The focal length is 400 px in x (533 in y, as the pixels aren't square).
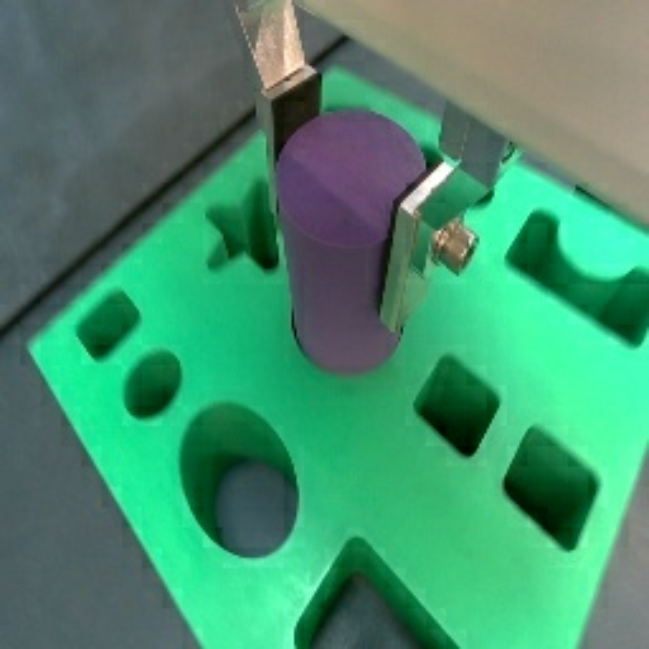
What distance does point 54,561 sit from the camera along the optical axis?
18.9 centimetres

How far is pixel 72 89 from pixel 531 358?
0.300 metres

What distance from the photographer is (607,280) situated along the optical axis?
17.9 cm

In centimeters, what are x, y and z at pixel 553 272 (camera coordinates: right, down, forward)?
(11.8, -2.0, 19.6)

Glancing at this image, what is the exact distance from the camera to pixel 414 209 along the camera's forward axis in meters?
0.105

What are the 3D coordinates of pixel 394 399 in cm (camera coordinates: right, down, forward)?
(3.1, 2.2, 16.0)

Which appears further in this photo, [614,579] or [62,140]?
[62,140]

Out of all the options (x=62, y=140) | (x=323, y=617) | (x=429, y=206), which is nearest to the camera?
(x=429, y=206)

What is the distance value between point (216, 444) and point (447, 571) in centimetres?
10.6

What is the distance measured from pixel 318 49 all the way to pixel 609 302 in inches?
11.45

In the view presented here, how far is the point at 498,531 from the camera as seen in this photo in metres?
0.135

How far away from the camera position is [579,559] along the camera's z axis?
0.129 m

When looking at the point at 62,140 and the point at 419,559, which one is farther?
the point at 62,140

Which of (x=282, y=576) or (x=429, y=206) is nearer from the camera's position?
(x=429, y=206)

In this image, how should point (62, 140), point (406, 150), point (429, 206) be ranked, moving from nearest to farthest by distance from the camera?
point (429, 206) → point (406, 150) → point (62, 140)

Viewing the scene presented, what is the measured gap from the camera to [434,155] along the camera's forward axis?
0.228 metres

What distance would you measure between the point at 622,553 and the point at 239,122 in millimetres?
322

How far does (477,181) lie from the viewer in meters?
0.098

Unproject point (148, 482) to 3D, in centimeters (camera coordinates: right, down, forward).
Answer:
(-6.5, 4.5, 15.2)

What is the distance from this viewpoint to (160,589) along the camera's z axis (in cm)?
18.0

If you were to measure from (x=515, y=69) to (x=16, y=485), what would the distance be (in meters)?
0.257

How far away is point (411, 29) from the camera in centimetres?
6.6

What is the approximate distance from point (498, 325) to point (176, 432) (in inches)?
5.52
